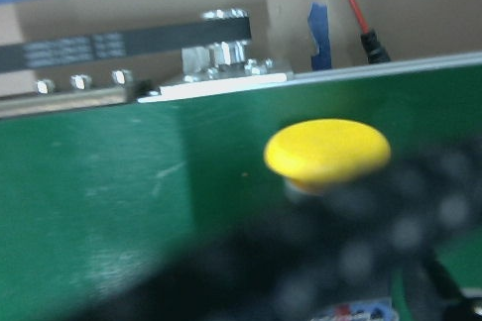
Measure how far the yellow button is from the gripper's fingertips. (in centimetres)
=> roughly 4.0cm
